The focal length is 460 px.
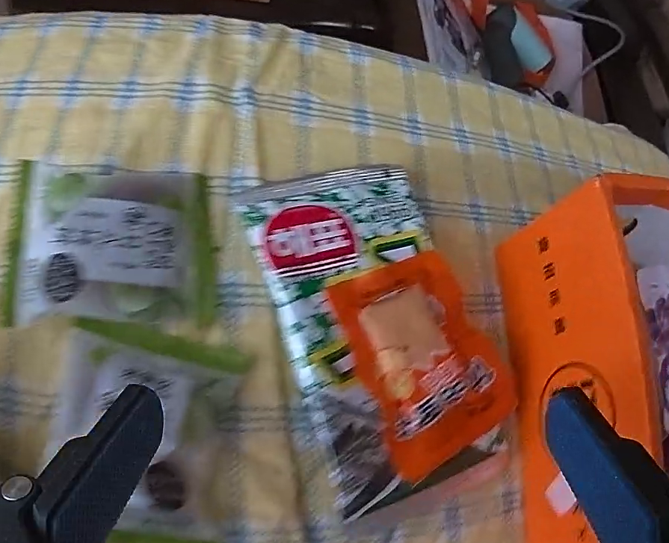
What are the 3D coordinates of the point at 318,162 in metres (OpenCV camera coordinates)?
(-0.008, -0.049, 0.205)

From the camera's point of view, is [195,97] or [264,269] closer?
[264,269]

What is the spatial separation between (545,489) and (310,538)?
0.325 feet

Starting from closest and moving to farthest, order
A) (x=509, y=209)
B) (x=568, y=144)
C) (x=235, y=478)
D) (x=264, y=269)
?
(x=235, y=478), (x=264, y=269), (x=509, y=209), (x=568, y=144)

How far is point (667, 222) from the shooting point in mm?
203

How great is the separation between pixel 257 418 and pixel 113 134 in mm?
133

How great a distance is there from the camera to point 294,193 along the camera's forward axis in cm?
18.7

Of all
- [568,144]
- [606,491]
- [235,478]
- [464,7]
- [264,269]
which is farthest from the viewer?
[464,7]

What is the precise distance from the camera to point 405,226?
0.191 m

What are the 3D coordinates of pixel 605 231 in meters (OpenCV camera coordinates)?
(0.099, -0.014, 0.147)

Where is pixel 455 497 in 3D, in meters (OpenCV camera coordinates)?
(0.049, 0.094, 0.170)

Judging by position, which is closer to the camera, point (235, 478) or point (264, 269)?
point (235, 478)

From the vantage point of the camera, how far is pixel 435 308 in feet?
0.577

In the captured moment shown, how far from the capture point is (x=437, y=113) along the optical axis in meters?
0.237

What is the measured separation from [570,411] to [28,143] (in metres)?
0.222

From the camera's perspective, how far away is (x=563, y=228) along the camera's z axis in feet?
0.554

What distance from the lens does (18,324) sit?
0.135 m

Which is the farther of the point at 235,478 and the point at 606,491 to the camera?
the point at 235,478

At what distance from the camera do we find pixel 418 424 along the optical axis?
6.21 inches

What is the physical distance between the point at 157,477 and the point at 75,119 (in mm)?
153

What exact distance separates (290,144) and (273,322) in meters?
0.082

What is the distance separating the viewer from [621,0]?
0.568m

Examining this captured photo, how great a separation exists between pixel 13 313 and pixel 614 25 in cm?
87.4
